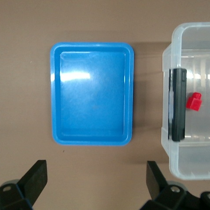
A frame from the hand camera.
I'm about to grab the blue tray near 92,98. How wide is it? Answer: around 26.6cm
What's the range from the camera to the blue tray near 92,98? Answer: around 57.5cm
